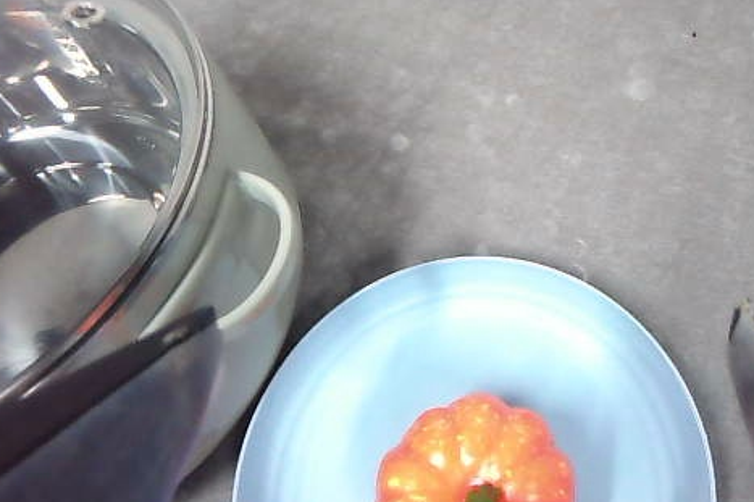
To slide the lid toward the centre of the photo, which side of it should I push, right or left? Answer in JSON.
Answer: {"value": "left"}
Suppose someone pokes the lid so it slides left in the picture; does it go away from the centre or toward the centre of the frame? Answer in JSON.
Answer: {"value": "away from the centre"}
